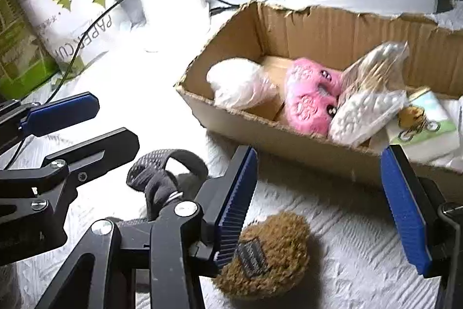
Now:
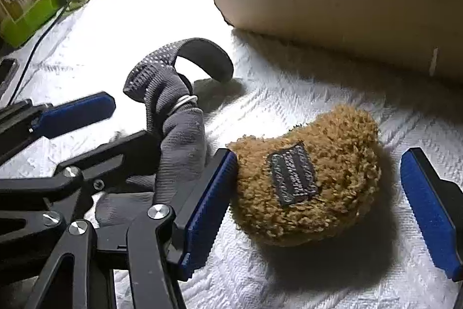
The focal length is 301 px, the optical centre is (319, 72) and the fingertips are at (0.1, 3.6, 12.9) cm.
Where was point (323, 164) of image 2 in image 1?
[271, 254]
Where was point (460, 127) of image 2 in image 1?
[373, 221]
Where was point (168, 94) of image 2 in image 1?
[162, 192]
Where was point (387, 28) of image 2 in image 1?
[316, 155]
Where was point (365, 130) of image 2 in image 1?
[300, 231]
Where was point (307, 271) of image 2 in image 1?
out of view
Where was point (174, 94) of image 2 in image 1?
[166, 192]
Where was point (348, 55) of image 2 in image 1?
[293, 163]
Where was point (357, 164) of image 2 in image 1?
[293, 254]
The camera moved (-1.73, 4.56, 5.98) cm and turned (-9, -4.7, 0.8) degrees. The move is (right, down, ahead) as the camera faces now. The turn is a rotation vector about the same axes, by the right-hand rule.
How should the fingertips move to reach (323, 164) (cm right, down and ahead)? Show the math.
Same point in image 1: (271, 254)
Lens distortion: too large to triangulate
Estimated depth ~ 11.2 cm
Right of the camera ~ 0.2 cm
Down from the camera ~ 3.6 cm
Offset = (right, down, depth) - fingertips = (0.2, 3.6, 11.2) - (0.1, 3.6, 12.9) = (0.1, 0.0, -1.7) cm
Between the fingers? yes
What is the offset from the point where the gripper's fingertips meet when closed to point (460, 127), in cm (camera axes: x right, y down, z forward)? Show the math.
Same point in image 1: (373, 221)
Lens distortion: too large to triangulate
Estimated depth ~ 14.1 cm
Right of the camera ~ 7.3 cm
Down from the camera ~ 2.9 cm
Offset = (right, down, depth) - fingertips = (7.3, 2.9, 14.1) - (0.1, 3.6, 12.9) = (7.2, -0.7, 1.2) cm
Between the fingers? no
